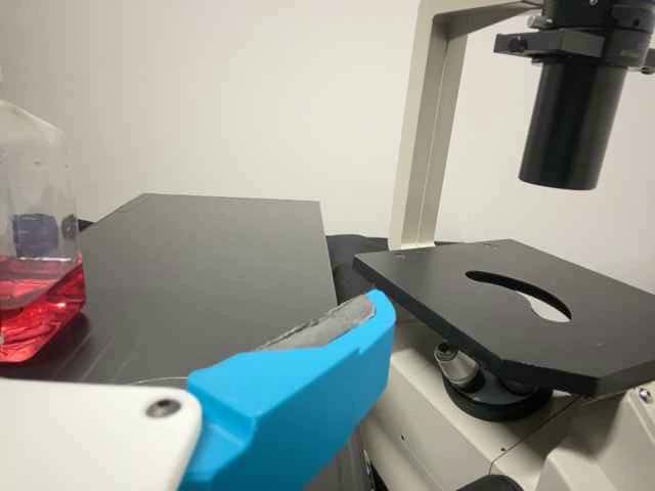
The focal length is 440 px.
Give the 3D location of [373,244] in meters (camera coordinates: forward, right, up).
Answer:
(1.034, 0.105, -0.001)

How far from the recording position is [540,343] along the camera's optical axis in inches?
9.78

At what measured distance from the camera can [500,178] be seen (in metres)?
1.011

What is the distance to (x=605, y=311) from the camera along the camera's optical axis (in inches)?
11.53

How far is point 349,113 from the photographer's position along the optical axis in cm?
96.1

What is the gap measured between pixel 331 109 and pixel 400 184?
59.5cm

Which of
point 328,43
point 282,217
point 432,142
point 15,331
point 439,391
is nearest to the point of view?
point 15,331

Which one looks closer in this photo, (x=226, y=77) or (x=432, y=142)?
(x=432, y=142)

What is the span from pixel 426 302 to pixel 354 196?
749 millimetres

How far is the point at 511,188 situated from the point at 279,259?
774 mm

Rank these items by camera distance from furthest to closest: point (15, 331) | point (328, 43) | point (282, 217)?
point (328, 43), point (282, 217), point (15, 331)

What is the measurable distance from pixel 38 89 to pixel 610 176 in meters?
1.241

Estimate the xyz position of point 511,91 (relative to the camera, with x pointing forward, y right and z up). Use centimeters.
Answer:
(95.3, 38.7, 32.4)

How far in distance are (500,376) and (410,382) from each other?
13.4 cm

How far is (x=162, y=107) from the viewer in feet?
3.083

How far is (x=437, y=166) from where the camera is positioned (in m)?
0.408

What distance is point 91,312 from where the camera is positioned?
298 millimetres

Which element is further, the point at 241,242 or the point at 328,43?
the point at 328,43

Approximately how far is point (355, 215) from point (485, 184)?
301 millimetres

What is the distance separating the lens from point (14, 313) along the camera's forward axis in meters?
0.233

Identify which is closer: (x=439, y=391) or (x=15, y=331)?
(x=15, y=331)

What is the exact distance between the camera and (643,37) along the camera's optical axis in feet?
0.766

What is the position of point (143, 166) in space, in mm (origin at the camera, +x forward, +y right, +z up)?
(976, -401, 170)
